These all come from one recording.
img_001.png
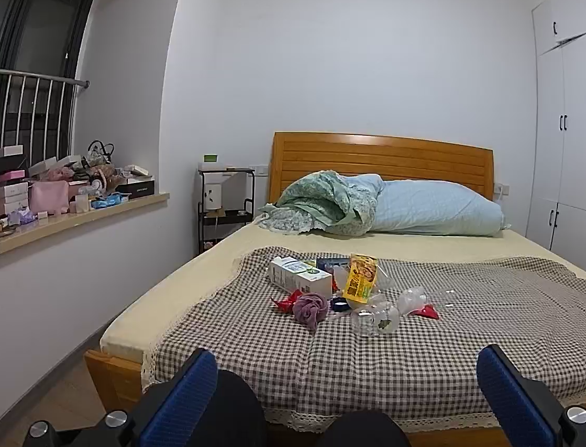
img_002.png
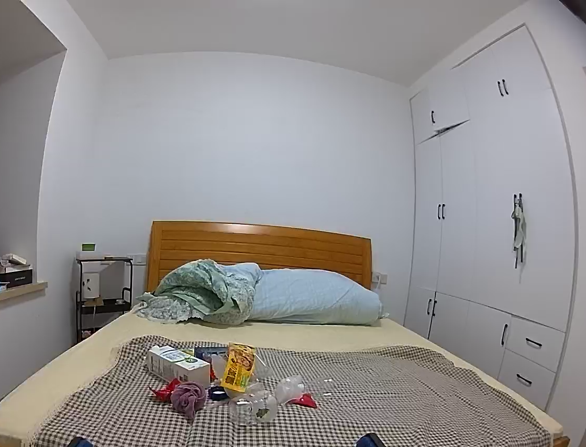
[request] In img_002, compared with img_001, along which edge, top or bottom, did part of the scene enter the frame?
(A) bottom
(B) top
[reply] B
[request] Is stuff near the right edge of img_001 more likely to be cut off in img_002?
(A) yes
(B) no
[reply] B
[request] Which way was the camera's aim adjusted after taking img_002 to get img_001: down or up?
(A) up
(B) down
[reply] B
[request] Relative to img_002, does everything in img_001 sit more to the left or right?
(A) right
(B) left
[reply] A
